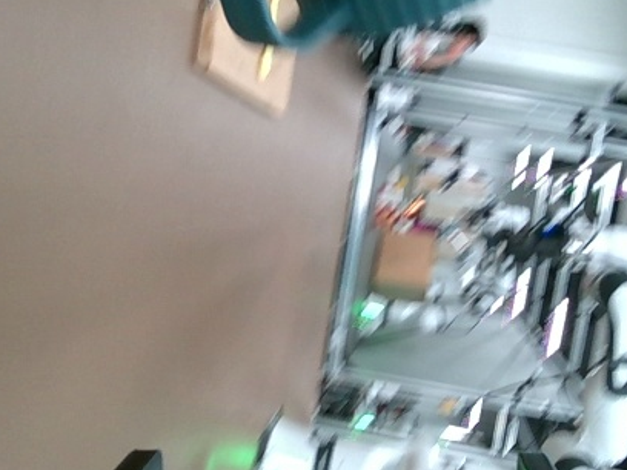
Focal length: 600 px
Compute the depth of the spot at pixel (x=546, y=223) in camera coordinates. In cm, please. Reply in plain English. Its depth is about 118.6 cm.
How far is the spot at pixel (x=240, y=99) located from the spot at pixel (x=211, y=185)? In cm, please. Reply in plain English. It's about 13.3 cm.
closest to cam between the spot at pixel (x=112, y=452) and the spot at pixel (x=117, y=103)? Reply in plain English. Going with the spot at pixel (x=117, y=103).
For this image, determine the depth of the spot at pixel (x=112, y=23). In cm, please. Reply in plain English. Around 48.6 cm.
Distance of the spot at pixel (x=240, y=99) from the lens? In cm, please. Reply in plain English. It's about 80.5 cm away.
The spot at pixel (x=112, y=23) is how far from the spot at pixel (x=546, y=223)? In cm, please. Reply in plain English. My estimate is 95.7 cm.
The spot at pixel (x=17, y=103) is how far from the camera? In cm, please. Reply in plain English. Roughly 39.9 cm from the viewpoint.
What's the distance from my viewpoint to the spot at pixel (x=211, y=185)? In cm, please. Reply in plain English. It's about 75.2 cm away.
